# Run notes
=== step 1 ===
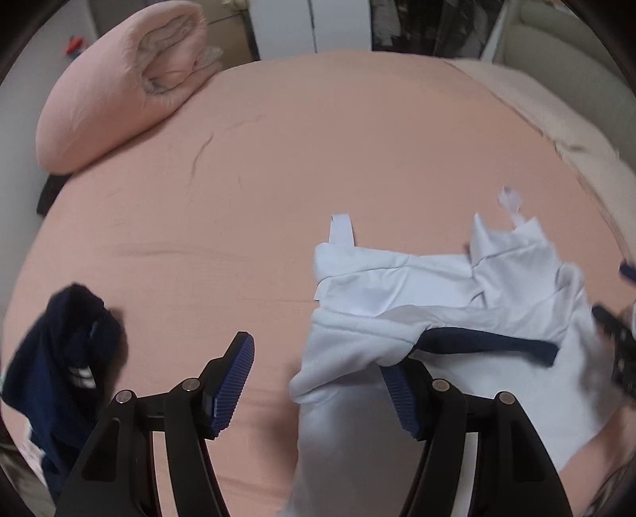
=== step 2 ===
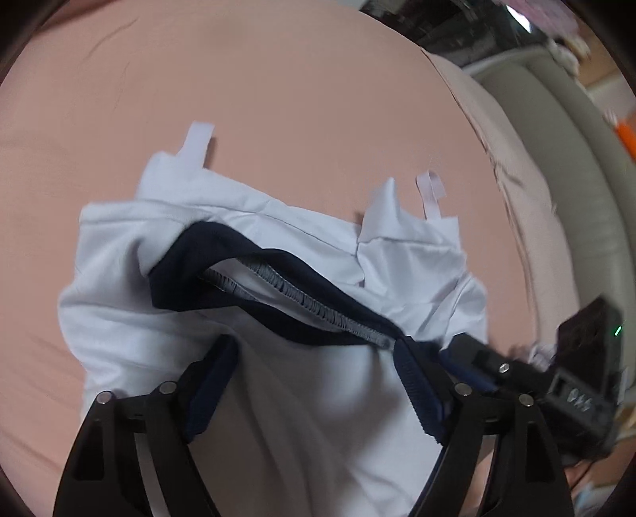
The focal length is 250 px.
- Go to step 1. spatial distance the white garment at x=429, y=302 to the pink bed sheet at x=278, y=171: 222 millimetres
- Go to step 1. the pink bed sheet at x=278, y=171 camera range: 277 millimetres
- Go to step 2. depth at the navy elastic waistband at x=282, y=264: 95 millimetres
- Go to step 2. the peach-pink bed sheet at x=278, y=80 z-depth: 175 millimetres
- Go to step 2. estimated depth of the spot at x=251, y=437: 92 millimetres
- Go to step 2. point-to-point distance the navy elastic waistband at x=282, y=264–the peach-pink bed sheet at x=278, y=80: 195 millimetres
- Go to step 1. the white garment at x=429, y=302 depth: 168 millimetres
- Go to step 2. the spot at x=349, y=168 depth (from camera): 164 millimetres
